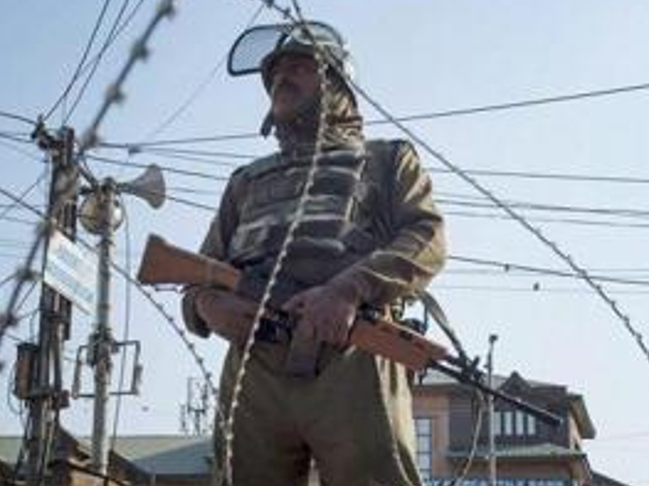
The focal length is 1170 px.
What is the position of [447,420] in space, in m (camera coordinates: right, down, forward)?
(5.20, 7.52, 49.53)

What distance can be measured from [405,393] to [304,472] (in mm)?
322

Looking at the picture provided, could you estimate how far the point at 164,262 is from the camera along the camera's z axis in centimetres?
299

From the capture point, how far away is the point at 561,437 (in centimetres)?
5165

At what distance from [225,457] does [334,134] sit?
1.10 metres

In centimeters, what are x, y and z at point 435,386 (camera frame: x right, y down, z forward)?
(485, 629, 5143)

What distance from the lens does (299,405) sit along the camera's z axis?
282cm

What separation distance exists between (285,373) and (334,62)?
92 centimetres

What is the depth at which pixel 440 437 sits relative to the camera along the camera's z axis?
49047mm

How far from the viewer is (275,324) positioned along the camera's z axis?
9.60 feet

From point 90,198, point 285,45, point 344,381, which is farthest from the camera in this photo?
point 90,198

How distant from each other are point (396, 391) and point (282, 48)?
40.9 inches

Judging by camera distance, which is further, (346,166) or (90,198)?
(90,198)

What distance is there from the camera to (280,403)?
286cm

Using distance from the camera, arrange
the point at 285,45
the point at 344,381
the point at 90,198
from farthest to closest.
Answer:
the point at 90,198 → the point at 285,45 → the point at 344,381

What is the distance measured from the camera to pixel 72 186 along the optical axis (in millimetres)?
1577

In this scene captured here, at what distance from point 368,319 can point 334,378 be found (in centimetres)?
17

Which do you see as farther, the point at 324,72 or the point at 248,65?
the point at 248,65

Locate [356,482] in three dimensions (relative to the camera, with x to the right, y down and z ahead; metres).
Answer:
(0.07, 0.55, 2.69)

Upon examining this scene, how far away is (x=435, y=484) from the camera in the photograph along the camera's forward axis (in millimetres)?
46779

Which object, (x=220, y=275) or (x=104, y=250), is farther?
(x=104, y=250)

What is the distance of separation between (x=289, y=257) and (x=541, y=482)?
48.6 meters

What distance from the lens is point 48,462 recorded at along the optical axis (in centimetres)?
1290
